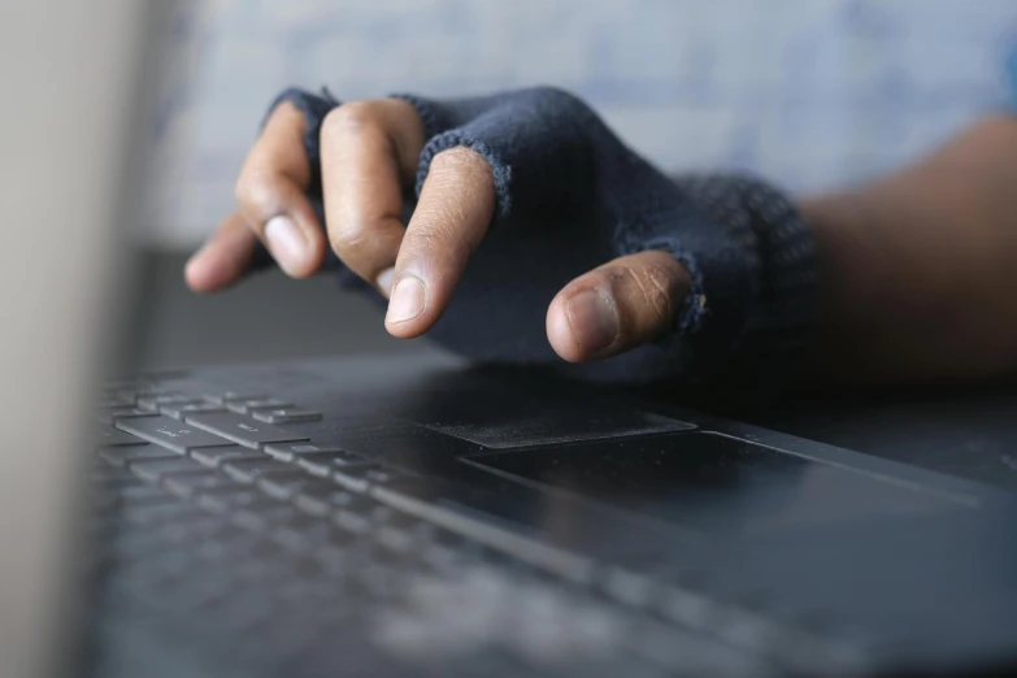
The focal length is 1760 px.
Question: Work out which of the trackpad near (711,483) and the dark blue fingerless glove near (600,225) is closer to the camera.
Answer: The trackpad, I think.

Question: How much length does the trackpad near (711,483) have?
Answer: It's about 96 mm long.

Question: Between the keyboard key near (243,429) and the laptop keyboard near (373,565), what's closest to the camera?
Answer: Going with the laptop keyboard.

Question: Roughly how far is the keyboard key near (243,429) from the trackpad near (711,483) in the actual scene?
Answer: Around 104 mm, point to point.

